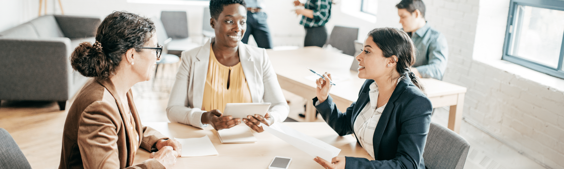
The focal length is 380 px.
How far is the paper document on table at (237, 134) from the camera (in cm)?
163.9
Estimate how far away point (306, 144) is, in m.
1.365
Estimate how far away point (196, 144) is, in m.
1.508
